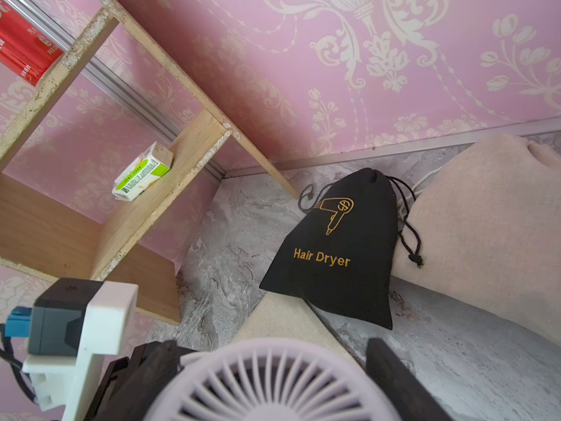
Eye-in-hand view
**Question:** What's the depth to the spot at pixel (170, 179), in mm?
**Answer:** 499

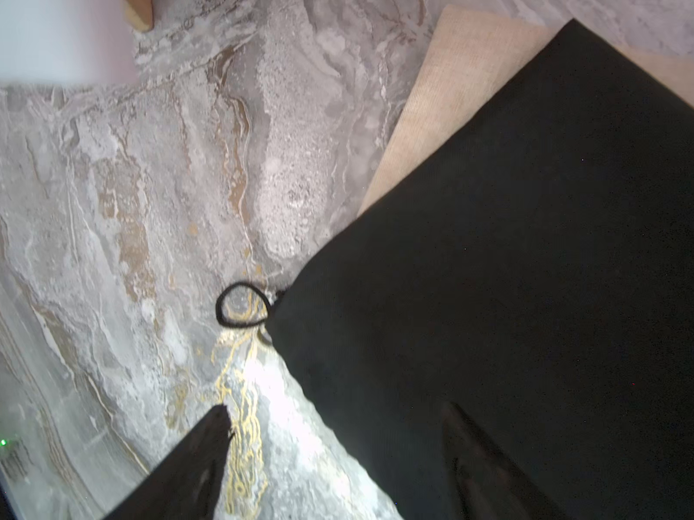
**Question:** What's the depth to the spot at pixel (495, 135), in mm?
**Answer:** 171

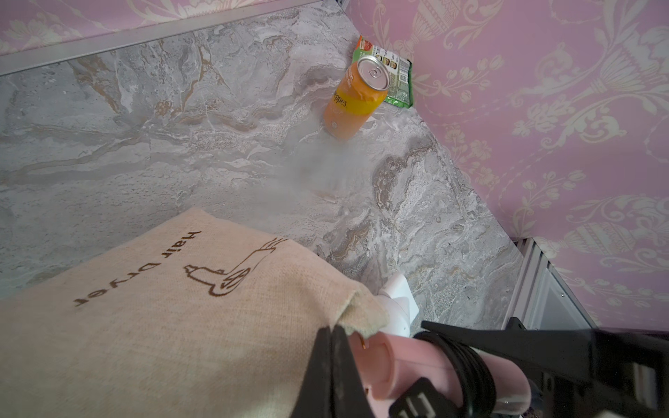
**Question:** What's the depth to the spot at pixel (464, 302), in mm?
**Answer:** 428

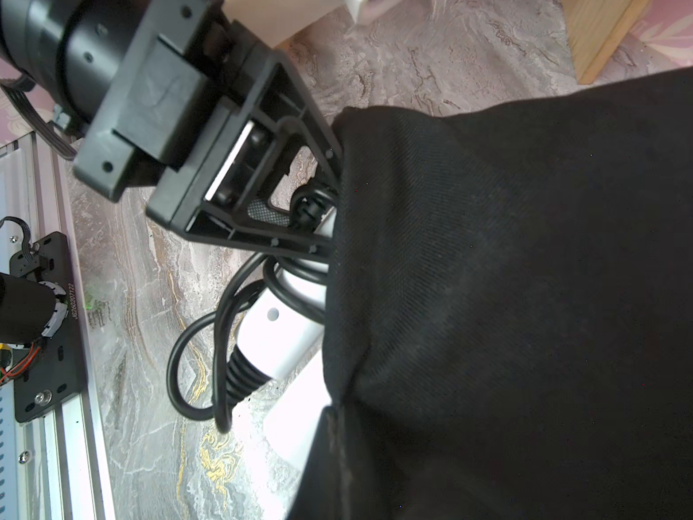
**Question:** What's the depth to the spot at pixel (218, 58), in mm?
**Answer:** 91

